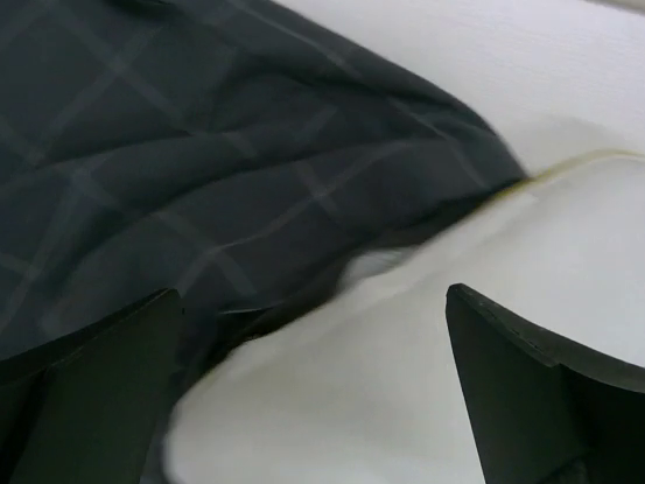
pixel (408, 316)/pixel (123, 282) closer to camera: Pixel (408, 316)
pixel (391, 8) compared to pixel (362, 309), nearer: Pixel (362, 309)
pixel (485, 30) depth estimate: 14 in
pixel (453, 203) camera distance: 13 in
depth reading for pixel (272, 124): 13 in
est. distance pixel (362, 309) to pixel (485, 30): 10 in
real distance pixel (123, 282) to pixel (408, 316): 7 in
